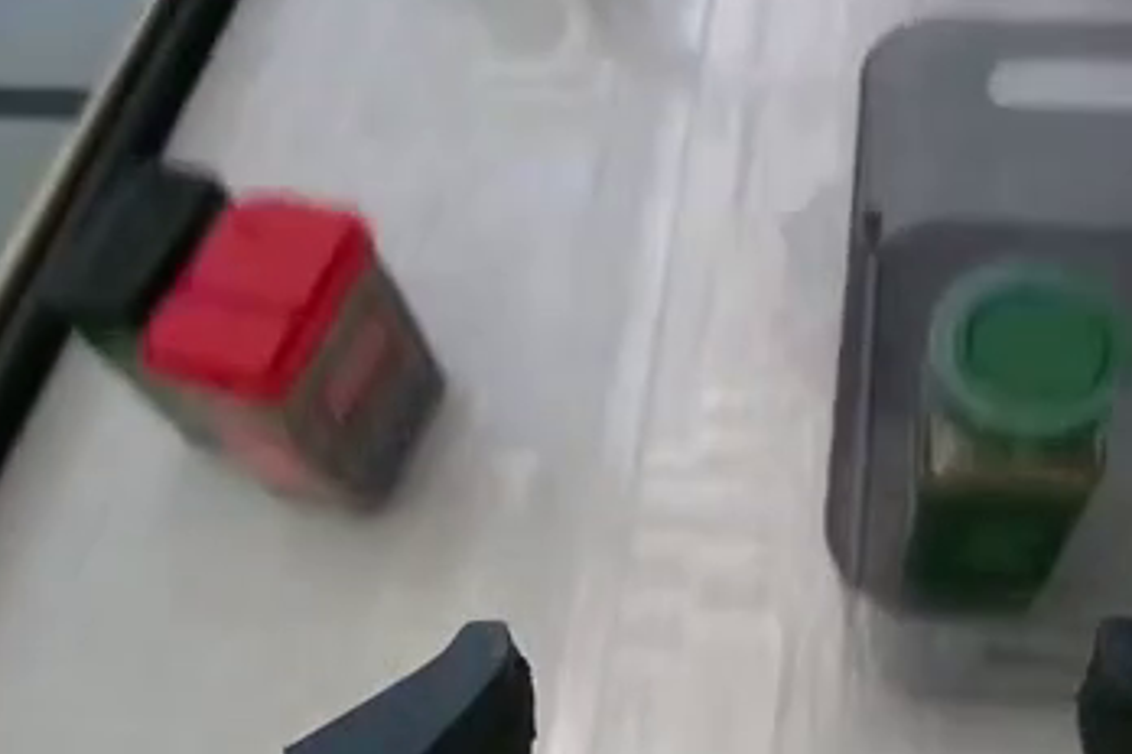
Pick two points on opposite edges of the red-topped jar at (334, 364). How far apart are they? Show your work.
Real size ≈ 9.2 cm
Edges: (189, 266), (426, 427)
Apparent size = √((426 − 189)² + (427 − 266)²) = 287 px
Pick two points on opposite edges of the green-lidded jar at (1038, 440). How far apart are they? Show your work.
Real size ≈ 4.1 cm
Edges: (922, 429), (1103, 447)
Apparent size = √((1103 − 922)² + (447 − 429)²) = 182 px
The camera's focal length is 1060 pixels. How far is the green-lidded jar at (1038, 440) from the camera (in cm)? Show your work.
Depth = focal length × real size ÷ apparent size = 1060 × 4.1 ÷ 182 = 23.9 cm
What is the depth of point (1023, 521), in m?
0.261
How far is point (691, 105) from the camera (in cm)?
42.7
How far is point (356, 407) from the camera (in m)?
0.323
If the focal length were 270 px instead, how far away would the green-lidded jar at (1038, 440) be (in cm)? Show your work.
Depth = focal length × real size ÷ apparent size = 270 × 4.1 ÷ 182 = 6.1 cm
